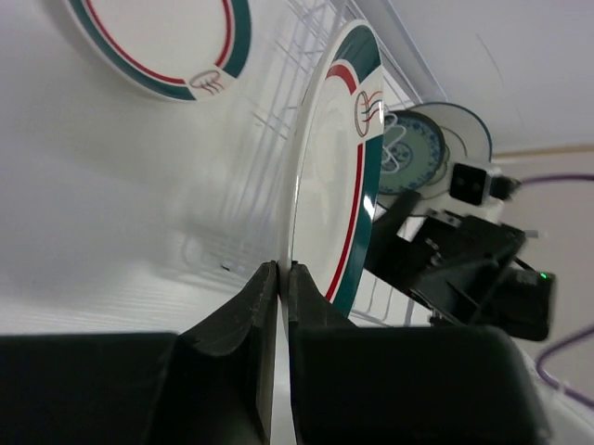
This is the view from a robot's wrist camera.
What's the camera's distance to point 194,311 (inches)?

Approximately 15.6 inches.

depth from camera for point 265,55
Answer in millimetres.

I'd say 463 millimetres.

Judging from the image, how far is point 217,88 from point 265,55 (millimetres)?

113 millimetres

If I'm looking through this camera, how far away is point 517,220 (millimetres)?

1038 millimetres, roughly.

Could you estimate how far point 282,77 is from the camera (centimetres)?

The depth is 48.7 centimetres.

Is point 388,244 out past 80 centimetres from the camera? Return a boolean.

False

